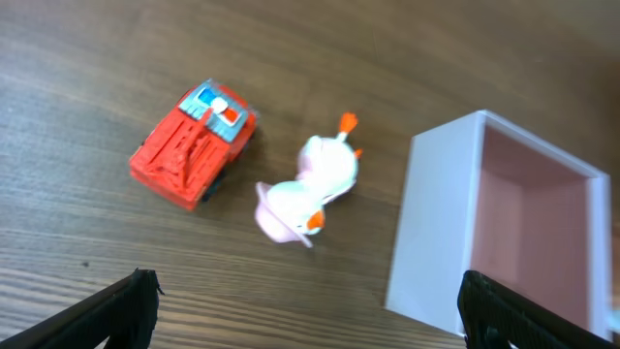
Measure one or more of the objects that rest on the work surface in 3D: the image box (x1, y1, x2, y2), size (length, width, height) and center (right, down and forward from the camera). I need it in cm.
- red toy truck: [129, 79, 258, 210]; [8.3, 5.1, 7.6]; [-8.2, -1.8, 23.2] cm
- white duck toy: [255, 112, 361, 247]; [12.2, 5.8, 4.9]; [0.2, 0.5, 27.7] cm

